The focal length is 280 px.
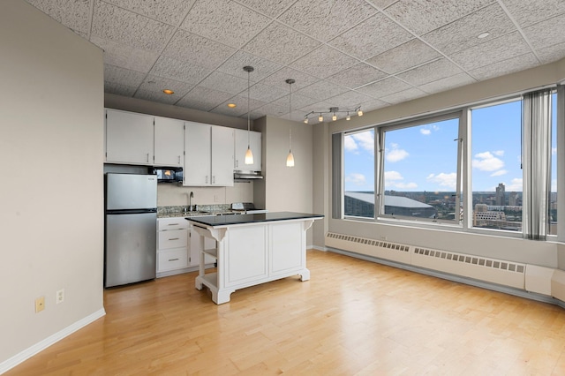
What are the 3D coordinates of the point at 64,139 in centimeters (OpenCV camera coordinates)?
(-202, -44, 258)

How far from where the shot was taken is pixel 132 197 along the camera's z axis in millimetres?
3889

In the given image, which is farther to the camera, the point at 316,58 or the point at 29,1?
the point at 316,58

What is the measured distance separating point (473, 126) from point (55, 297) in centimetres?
550

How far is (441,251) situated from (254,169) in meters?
3.58

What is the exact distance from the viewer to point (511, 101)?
376 cm

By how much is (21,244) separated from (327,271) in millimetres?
3795

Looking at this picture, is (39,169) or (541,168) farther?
(541,168)

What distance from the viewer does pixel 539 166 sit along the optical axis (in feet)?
11.3

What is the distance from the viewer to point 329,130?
620 centimetres

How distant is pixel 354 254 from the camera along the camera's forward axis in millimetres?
5539

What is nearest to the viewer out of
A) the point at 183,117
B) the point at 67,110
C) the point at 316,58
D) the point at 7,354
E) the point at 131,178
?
the point at 7,354

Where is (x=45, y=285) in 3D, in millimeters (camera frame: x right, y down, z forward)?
(-2045, 842, 2410)

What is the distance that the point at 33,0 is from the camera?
2213 millimetres

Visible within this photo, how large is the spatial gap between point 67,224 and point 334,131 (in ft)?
16.2

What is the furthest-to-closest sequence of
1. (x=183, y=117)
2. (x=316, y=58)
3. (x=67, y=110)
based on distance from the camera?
(x=183, y=117)
(x=316, y=58)
(x=67, y=110)

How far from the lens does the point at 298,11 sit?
7.73 feet

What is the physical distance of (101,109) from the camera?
2994mm

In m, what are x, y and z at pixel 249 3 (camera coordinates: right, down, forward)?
(-0.27, -1.49, 2.24)

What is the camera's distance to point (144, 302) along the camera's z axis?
335cm

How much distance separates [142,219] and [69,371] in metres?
2.16

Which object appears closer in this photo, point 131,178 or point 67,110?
point 67,110

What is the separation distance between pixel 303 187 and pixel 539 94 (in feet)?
13.4
